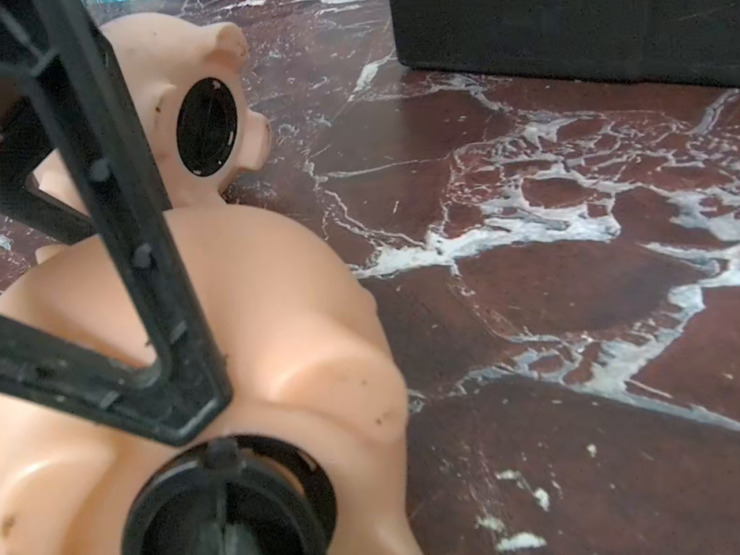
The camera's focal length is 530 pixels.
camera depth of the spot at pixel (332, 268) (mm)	125
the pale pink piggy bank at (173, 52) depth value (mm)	221
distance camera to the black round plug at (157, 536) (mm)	90
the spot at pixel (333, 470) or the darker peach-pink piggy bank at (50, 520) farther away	spot at pixel (333, 470)
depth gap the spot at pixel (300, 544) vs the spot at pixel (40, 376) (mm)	20
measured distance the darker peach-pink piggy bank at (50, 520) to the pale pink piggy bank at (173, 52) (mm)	194
